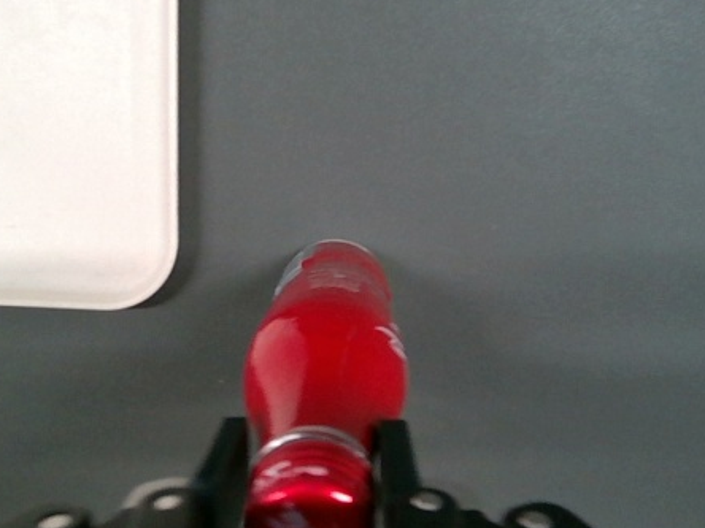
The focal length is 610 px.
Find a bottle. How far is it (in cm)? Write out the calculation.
Pixel: (327, 362)
Edge pixels: (248, 417), (382, 419)
Size in pixels = √((382 - 248)² + (419 - 417)²) = 134 px
Physical size ≈ 3.6 cm
Depth = focal length · physical size / size in pixels = 610 · 3.6 / 134 = 16.4 cm
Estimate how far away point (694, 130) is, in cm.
28.4
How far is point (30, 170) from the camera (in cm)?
27.8
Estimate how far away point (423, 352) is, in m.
0.299
